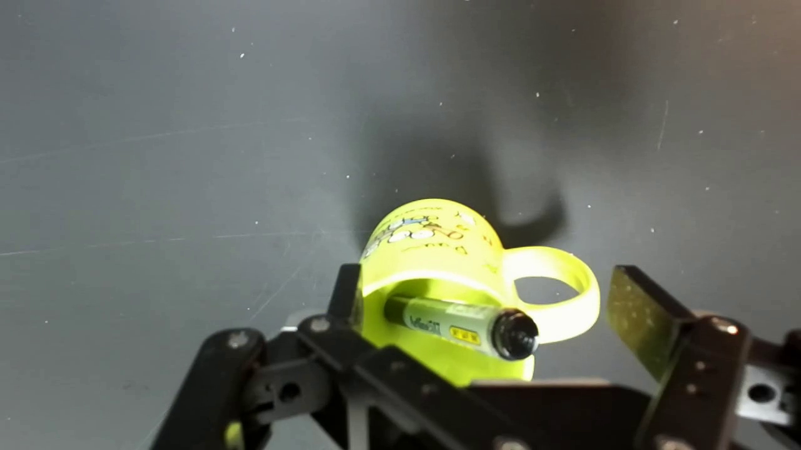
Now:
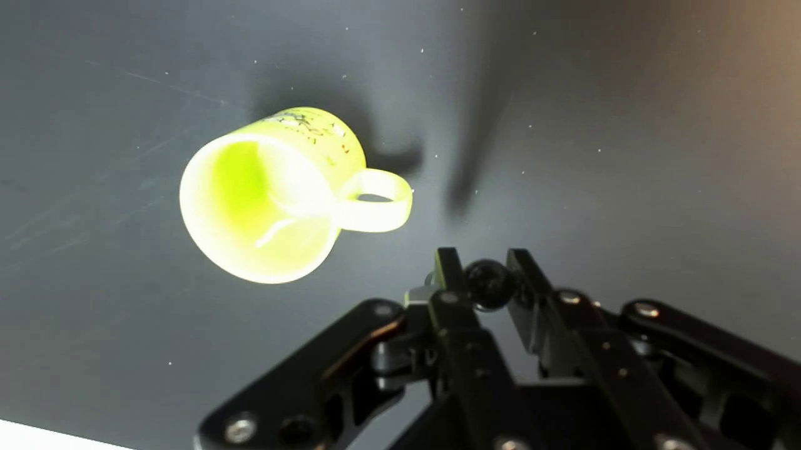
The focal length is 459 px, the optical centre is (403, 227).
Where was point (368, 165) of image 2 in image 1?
[505, 243]
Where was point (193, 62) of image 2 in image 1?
[281, 201]
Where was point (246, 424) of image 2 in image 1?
on the gripper
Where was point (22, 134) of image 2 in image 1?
[131, 332]
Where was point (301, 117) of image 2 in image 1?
[427, 221]
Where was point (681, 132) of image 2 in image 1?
out of view
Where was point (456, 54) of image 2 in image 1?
[578, 83]
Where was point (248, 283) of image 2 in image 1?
hidden
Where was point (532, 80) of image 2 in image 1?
[685, 78]
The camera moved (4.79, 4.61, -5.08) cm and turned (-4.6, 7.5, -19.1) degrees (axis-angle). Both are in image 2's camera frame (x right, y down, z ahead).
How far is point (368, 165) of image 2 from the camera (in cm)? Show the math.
Match in image 1: (505, 243)
Lens distortion: small
Corrected for the turn = (505, 243) rotated by (4.6, -7.5, 19.1) degrees = (440, 229)
Parallax in x = 440 − 368 = 72 px
Pixels from centre = 440 − 403 = 37 px
Depth = (focal length × move right − pixels from centre × move ahead) / parallax = (459 × 4.79 − 37 × (-5.08)) / 72 = (2198.61 − (-187.96)) / 72 = 2386.57 / 72 = 33.1 cm
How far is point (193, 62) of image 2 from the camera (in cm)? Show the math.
Match in image 1: (281, 201)
Lens distortion: small
Corrected for the turn = (281, 201) rotated by (4.6, -7.5, 19.1) degrees = (236, 111)
Parallax in y = 111 − 62 = 49 px
Pixels from centre = 111 − 227 = -116 px
Depth = (focal length × move down − pixels from centre × move ahead) / parallax = (459 × 4.61 − (-116) × (-5.08)) / 49 = (2115.99 − 589.28) / 49 = 1526.71 / 49 = 31.2 cm
